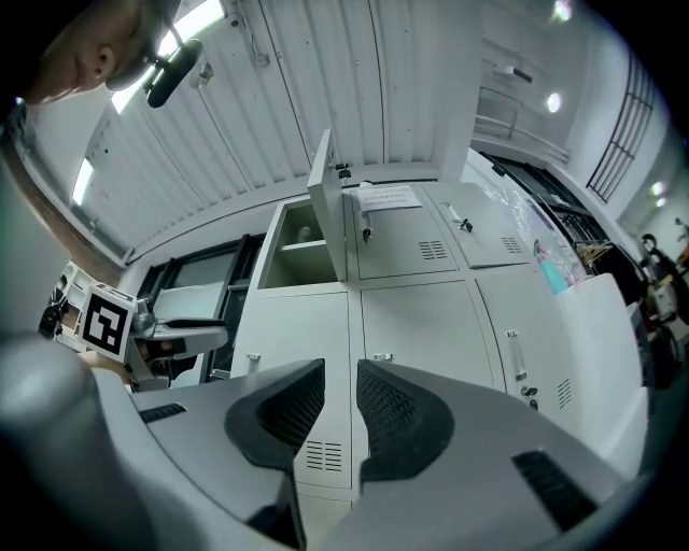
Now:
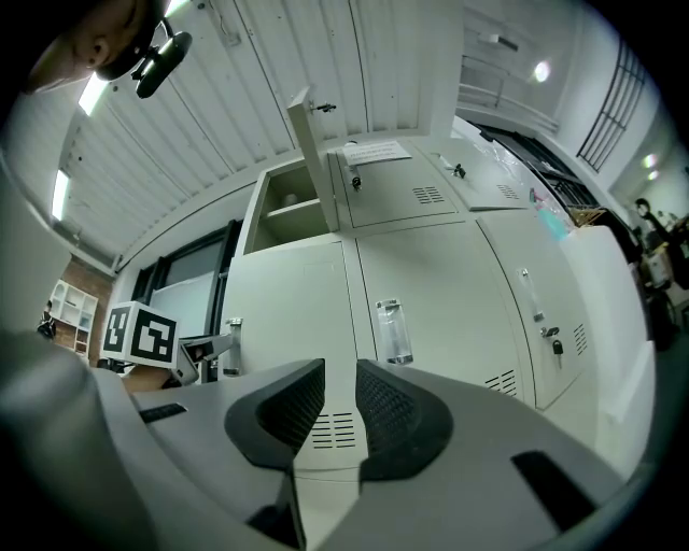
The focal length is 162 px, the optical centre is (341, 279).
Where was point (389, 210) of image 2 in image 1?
[394, 264]
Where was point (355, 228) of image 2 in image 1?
[361, 280]
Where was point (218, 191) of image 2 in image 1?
[235, 204]
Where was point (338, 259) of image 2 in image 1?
[343, 309]
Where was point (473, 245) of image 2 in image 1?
[467, 305]
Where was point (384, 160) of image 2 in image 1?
[396, 208]
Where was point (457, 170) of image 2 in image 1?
[463, 224]
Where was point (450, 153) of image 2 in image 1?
[459, 202]
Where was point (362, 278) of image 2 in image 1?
[362, 329]
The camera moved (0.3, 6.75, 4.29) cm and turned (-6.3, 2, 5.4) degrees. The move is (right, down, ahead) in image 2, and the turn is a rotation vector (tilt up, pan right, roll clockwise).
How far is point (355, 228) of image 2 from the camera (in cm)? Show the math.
Same point in image 1: (361, 280)
Lens distortion: small
Without the rotation = (361, 280) rotated by (6.3, -2, -5.4) degrees = (355, 261)
Parallax in y = 261 - 228 = 33 px
Pixels from centre = 261 - 279 = -18 px
Depth = (focal length * move down - pixels from centre * move ahead) / parallax = (162 * 6.75 - (-18) * 4.29) / 33 = (1093.5 - (-77.22)) / 33 = 1170.72 / 33 = 35.5 cm
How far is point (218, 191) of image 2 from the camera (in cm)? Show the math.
Same point in image 1: (235, 204)
Lens distortion: too large to triangulate
Estimated depth ≈ 136.3 cm
